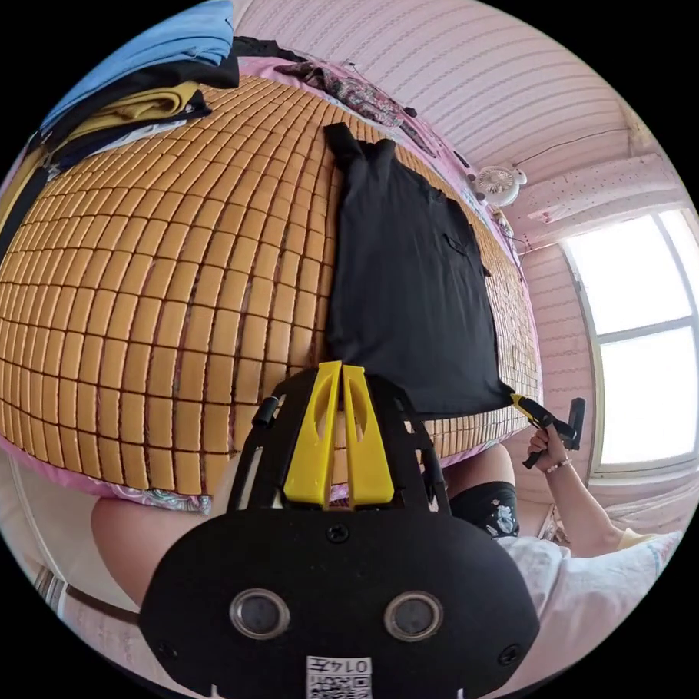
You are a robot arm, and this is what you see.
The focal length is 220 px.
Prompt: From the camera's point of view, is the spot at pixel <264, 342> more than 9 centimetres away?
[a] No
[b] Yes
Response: b

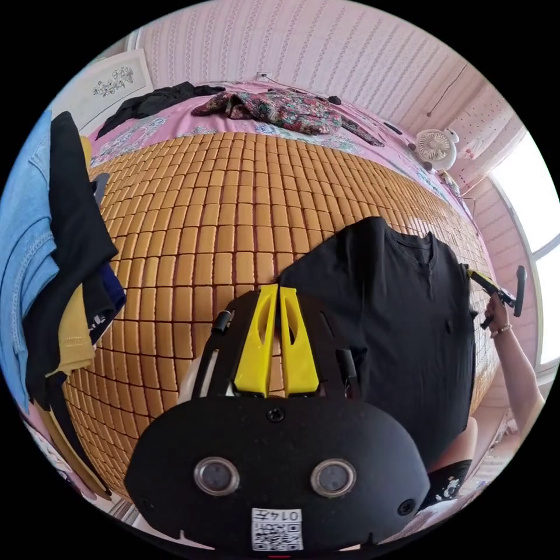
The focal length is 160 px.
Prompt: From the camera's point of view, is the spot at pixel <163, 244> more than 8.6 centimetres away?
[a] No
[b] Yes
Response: b

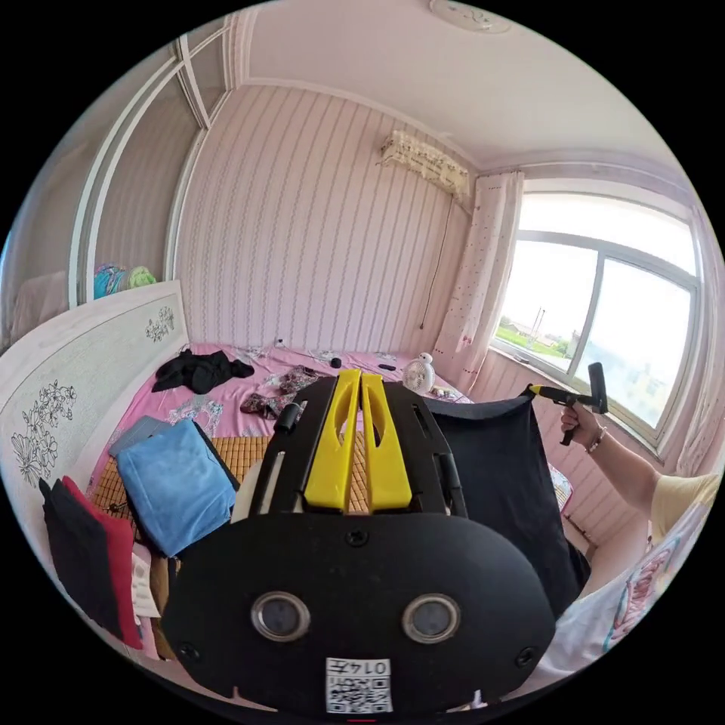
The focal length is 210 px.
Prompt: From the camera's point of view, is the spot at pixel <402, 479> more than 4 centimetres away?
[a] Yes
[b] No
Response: a

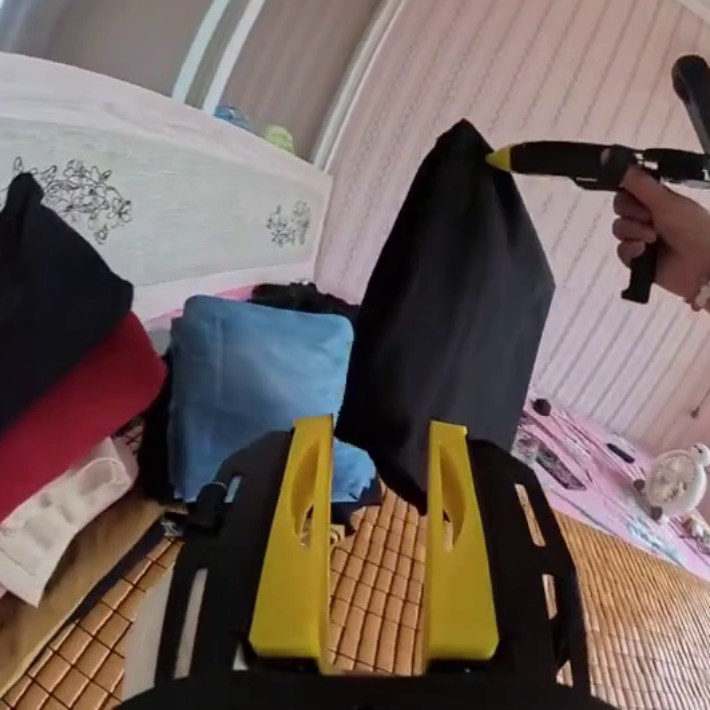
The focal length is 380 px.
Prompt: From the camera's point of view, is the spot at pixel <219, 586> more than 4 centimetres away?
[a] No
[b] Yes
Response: b

